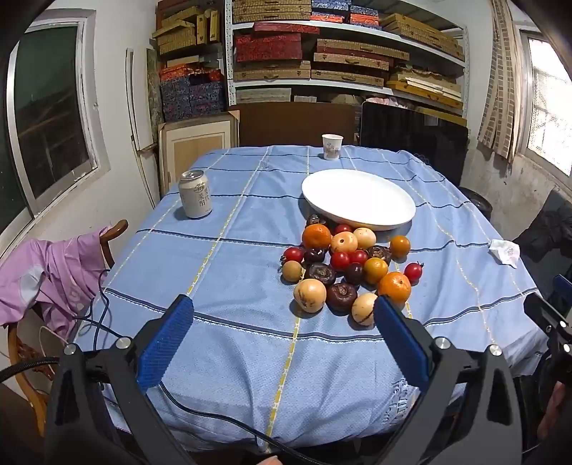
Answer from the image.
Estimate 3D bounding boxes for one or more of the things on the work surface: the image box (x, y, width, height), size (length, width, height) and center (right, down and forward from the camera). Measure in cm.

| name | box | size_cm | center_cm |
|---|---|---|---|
| beige round fruit | [294, 279, 32, 34] | [3.8, 2.7, 3.3] | [2.8, 8.0, 25.8] |
| red cherry tomato | [330, 252, 21, 19] | [2.7, 1.8, 2.4] | [7.9, 4.7, 31.3] |

